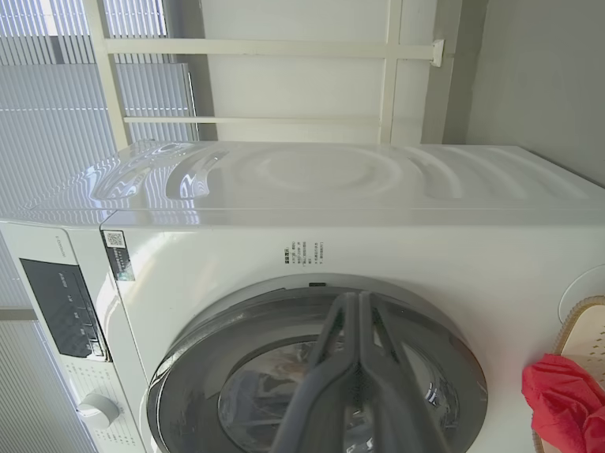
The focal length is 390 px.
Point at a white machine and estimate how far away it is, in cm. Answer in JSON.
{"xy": [190, 255], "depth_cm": 41.2}
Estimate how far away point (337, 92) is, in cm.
105.4
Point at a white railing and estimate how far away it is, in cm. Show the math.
Position in the image: (390, 51)
Edges: (94, 54), (443, 45)
Size in pixels = sqrt((443 - 94)**2 + (54 - 45)**2) = 349 px
Real size ~ 83.5 cm
Depth = focal length * real size / size in pixels = 390 * 83.5 / 349 = 93.3 cm
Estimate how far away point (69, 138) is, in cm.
107.8
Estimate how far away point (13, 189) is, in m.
1.13
